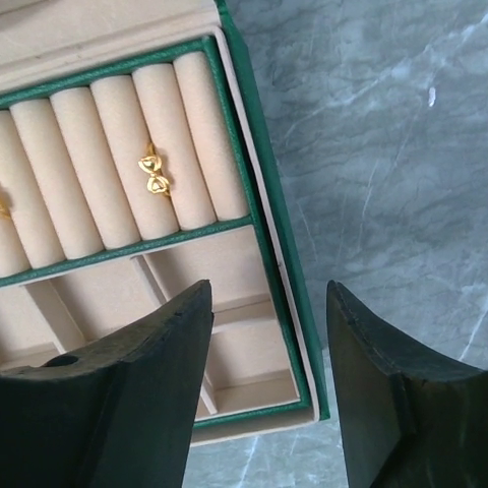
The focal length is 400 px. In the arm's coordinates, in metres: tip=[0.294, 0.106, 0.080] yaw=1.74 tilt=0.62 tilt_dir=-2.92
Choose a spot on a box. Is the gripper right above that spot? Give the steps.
Box: pixel (56, 81)
Where the gripper would land: (271, 277)
Gap right in the picture: about -0.077 m
Gap up in the picture: about 0.076 m
Picture right, in the arm's axes = (cos(yaw), sin(yaw)) = (cos(1.74), sin(1.74)) = (-0.168, 0.986)
Picture up, in the arm's axes = (-sin(yaw), cos(yaw)) = (-0.986, -0.168)
Move = gap right * picture right + gap up * picture up = -0.077 * (-0.168, 0.986) + 0.076 * (-0.986, -0.168) = (-0.062, -0.089) m
Goal = tip + move = (0.294, 0.106) + (-0.062, -0.089) = (0.232, 0.017) m
Distance to move = sqrt((-0.062)^2 + (-0.089)^2) = 0.108 m
Lined up (within 0.02 m)? 0.108 >= 0.02, so no
